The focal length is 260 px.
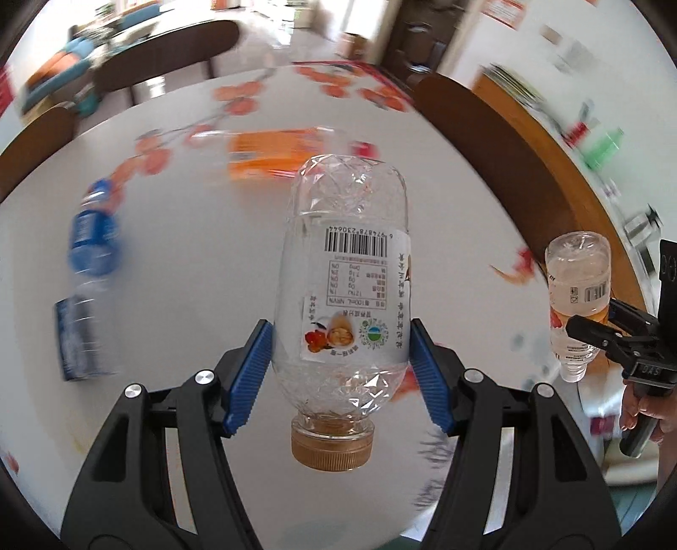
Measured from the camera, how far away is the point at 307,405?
0.334ft

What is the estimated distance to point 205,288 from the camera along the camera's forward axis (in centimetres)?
23.4

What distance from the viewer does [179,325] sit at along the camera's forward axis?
21.1 cm

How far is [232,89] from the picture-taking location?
0.375m

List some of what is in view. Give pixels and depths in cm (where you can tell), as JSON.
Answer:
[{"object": "white table", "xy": [190, 212], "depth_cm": 26.7}, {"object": "red cap", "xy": [364, 149], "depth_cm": 34.5}, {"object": "clear faceted bottle", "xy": [342, 262]}, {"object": "dark blue box", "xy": [70, 338]}, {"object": "blue-labelled bottle", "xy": [94, 237]}]

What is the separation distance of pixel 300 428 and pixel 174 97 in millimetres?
577

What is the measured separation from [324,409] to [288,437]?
0.134m

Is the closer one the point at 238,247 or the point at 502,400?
the point at 502,400

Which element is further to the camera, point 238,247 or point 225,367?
point 238,247

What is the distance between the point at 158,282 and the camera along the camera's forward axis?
22.2 cm

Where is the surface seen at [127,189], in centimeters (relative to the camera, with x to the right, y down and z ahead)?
(-29.2, -10.7, 26.0)

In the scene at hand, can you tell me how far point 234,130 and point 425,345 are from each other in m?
0.376

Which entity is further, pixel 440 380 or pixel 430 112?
pixel 430 112

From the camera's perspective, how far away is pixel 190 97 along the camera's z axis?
14.24 inches

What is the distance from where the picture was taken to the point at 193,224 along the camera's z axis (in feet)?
0.858

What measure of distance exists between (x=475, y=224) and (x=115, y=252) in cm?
46.7

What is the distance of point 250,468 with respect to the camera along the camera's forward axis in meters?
0.169

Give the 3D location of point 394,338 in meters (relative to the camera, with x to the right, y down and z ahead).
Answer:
(0.024, 0.030, 0.105)
